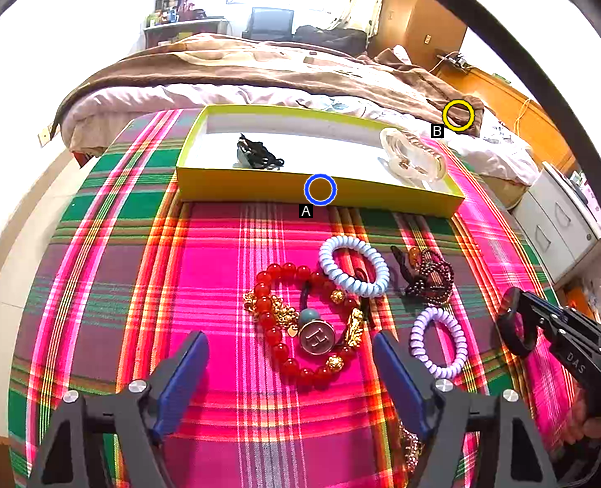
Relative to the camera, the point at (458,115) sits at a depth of 37.1 inches.
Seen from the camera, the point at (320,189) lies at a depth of 8.1 inches.
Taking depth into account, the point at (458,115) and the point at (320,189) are 47.2 inches apart.
